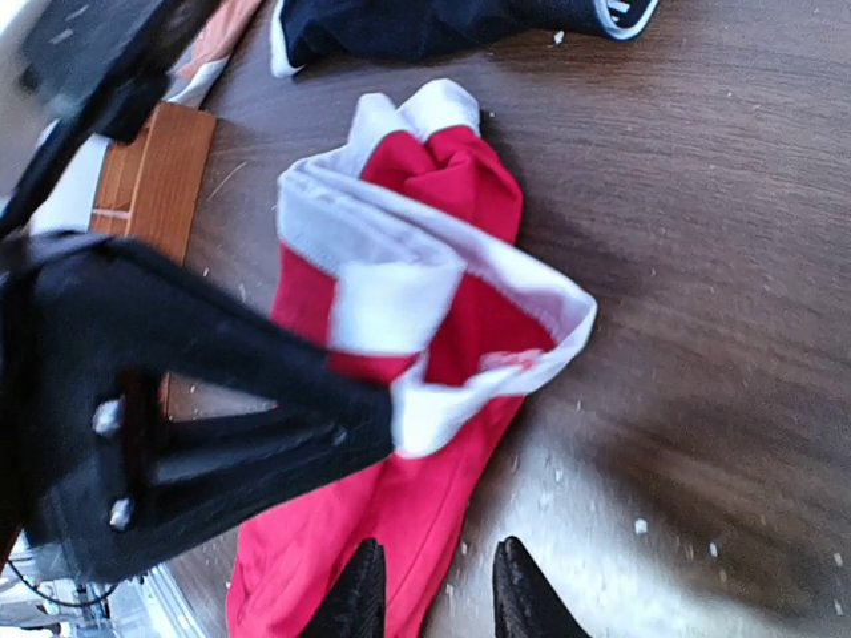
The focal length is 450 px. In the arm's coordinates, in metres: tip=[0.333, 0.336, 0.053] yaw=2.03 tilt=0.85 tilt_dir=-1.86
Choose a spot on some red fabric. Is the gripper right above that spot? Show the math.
Red fabric: at (403, 504)
Going straight down, the gripper lands at: (528, 511)
Gap right in the image ~ -0.027 m
Gap up in the image ~ 0.004 m
Image right, in the arm's axes = (cos(yaw), sin(yaw)) = (cos(2.03), sin(2.03)) = (-0.443, 0.896)
Image up, in the arm's axes = (-sin(yaw), cos(yaw)) = (-0.896, -0.443)
Move = gap right * image right + gap up * image up = -0.027 * (-0.443, 0.896) + 0.004 * (-0.896, -0.443) = (0.008, -0.026) m
Goal = tip + move = (0.333, 0.336) + (0.008, -0.026) = (0.341, 0.310) m
Distance to move = sqrt(0.008**2 + (-0.026)**2) = 0.027 m
Lined up (within 0.02 m)? 0.027 >= 0.02, so no
